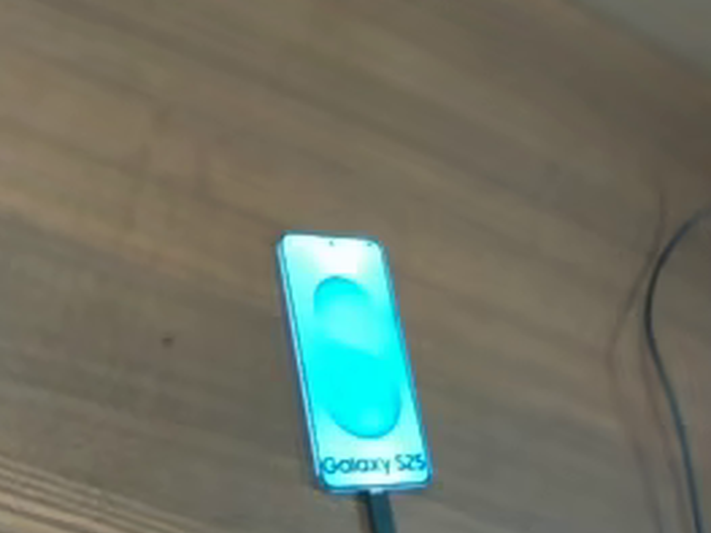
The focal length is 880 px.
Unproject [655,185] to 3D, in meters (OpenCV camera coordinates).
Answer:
(0.224, -0.061, 0.731)

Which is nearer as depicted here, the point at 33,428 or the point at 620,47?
the point at 33,428

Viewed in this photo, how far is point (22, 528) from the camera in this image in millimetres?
352

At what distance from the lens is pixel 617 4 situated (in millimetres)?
794

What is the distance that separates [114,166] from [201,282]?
78mm

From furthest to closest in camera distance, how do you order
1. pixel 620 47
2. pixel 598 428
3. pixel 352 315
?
pixel 620 47 > pixel 598 428 > pixel 352 315

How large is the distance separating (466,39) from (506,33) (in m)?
0.05

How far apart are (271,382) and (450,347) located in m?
0.13

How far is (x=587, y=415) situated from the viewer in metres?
0.58

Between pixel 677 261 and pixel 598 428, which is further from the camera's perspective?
pixel 677 261

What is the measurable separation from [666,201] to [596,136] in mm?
75

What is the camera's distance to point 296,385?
1.522 feet

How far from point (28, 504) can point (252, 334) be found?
15.1 cm

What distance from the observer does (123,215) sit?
44.8 centimetres

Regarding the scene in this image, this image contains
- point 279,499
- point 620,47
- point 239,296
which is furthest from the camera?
point 620,47

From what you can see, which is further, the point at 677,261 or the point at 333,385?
the point at 677,261

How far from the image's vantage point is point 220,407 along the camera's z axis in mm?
432

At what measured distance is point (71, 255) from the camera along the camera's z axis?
0.42 meters

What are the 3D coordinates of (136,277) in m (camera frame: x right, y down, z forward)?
(-0.112, 0.005, 0.437)

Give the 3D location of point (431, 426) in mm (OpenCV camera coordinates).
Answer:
(40, 90, 503)

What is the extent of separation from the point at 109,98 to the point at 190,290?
0.12 m

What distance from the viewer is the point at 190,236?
1.531 ft

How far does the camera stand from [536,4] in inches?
29.54
